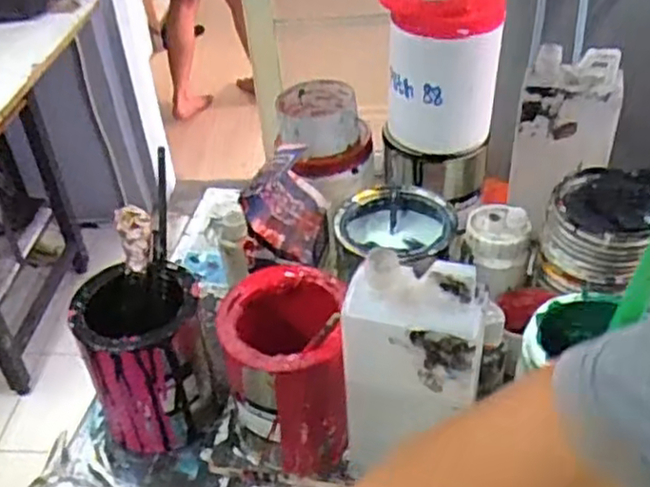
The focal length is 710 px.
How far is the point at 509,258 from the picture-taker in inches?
27.06

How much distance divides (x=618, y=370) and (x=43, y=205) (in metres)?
1.945

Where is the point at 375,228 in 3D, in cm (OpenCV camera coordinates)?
(4.9, -1.4, 68.9)

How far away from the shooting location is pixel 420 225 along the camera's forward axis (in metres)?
0.684

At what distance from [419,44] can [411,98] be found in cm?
5.9

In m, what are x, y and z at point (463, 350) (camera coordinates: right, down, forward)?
(0.092, 0.071, 0.472)

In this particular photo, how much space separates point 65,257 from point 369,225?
5.616 feet

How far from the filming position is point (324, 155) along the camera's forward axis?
71.2 centimetres

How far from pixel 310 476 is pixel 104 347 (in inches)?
8.10

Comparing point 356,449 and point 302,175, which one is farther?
point 302,175

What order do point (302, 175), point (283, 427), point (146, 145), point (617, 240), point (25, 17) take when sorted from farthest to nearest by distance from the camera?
point (146, 145) > point (25, 17) > point (302, 175) > point (617, 240) > point (283, 427)

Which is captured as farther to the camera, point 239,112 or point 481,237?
point 239,112

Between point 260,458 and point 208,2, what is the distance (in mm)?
2319

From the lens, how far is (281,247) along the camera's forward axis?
636 millimetres

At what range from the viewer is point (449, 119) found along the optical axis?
2.365ft

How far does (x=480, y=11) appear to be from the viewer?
0.635 m

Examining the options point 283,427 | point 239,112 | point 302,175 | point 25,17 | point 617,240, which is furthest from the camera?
point 239,112

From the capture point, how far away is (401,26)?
0.639 meters

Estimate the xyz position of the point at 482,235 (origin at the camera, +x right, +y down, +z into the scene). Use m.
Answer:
(0.151, -0.008, 0.688)

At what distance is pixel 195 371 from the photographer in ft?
2.040

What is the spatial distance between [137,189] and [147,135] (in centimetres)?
18.1

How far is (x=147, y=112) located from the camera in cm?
222.9

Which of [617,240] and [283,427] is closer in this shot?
[283,427]
